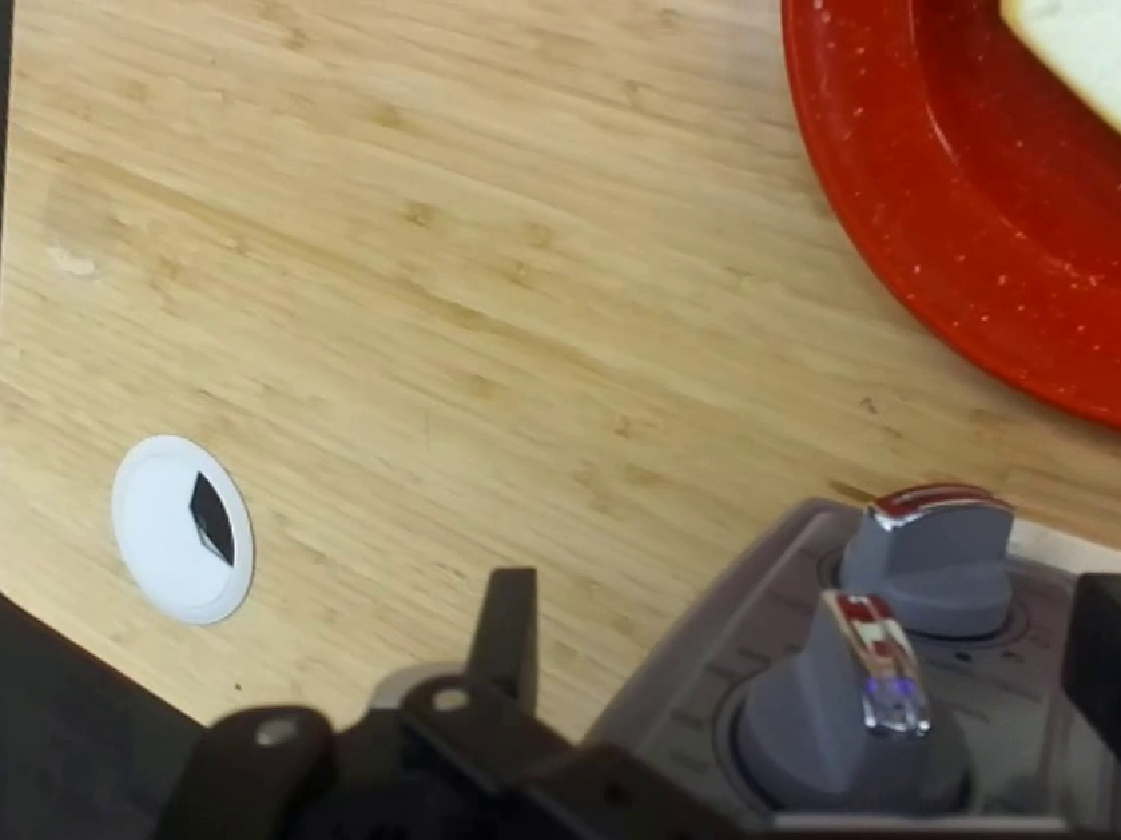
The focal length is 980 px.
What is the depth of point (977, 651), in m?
0.19
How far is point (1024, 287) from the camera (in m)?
0.27
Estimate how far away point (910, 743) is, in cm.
14.1
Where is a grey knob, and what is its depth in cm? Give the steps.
Position in the image: (927, 549)
Opposite edges: (844, 559), (1005, 562)
Size in pixels = √((1005 − 844)² + (562 − 559)²) = 161 px
Physical size ≈ 3.3 cm
Distance from the camera = focal length × physical size ÷ size in pixels = 980 × 3.3 ÷ 161 = 20.1 cm
